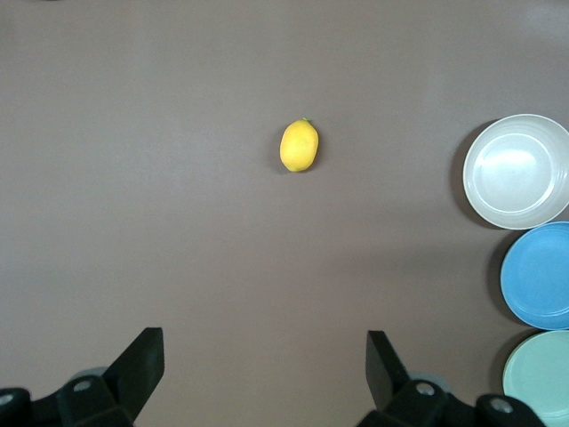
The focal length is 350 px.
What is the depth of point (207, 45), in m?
0.606
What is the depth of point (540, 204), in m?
0.603
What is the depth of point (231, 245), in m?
0.642
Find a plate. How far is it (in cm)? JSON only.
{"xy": [516, 164], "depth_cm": 59.9}
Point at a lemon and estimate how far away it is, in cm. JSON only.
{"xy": [299, 144], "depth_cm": 56.3}
